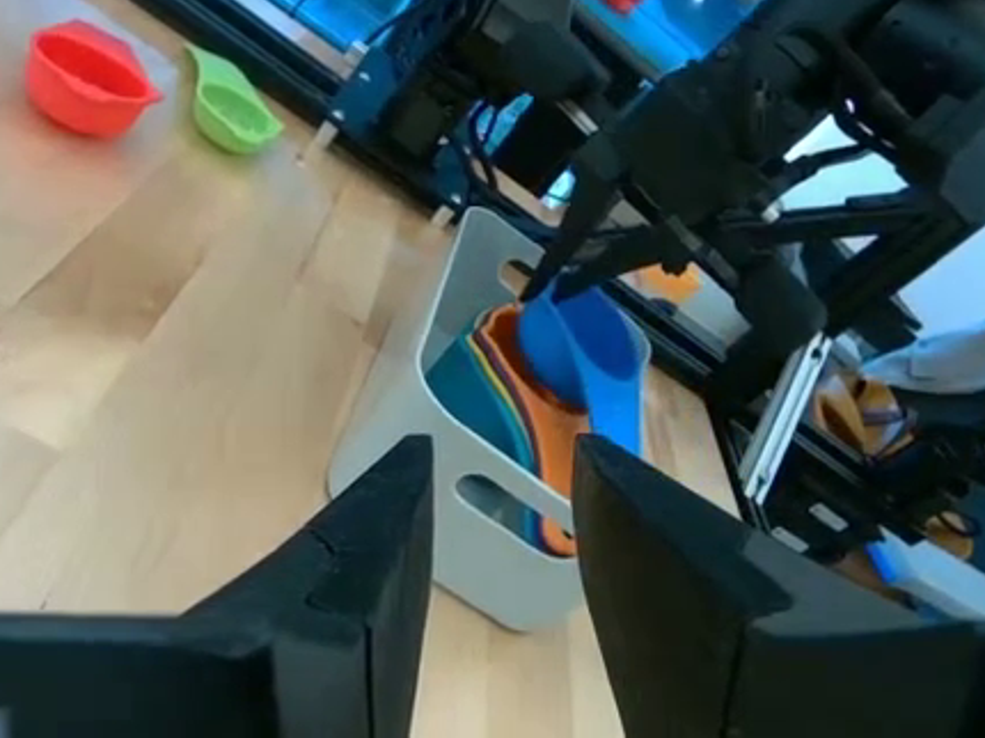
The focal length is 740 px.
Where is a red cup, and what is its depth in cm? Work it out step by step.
Location: (90, 88)
Edge pixels: (43, 31), (127, 127)
Size in pixels = √((127 − 43)² + (127 − 31)²) = 128 px
Actual size ≈ 6.1 cm
Distance from the camera = focal length × actual size ÷ size in pixels = 740 × 6.1 ÷ 128 = 35.3 cm
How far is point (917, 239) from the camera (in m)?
0.561
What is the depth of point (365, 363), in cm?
40.1
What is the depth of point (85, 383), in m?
0.284
